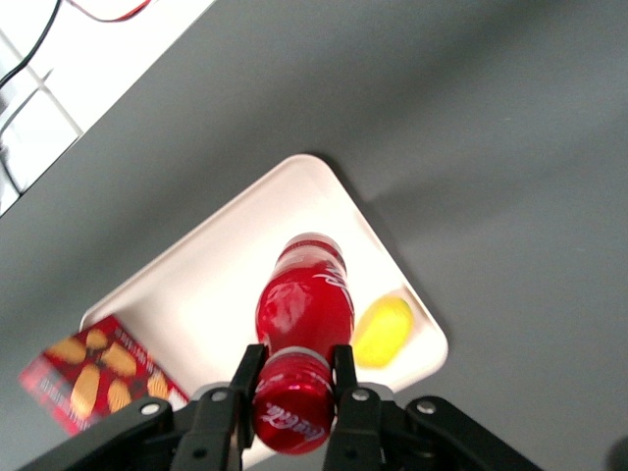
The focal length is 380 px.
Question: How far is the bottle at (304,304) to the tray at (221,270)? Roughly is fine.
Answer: 26 centimeters

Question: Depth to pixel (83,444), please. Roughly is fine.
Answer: 9 centimeters

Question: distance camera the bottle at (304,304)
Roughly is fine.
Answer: 17 centimeters

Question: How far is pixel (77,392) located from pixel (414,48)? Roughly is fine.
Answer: 45 centimeters

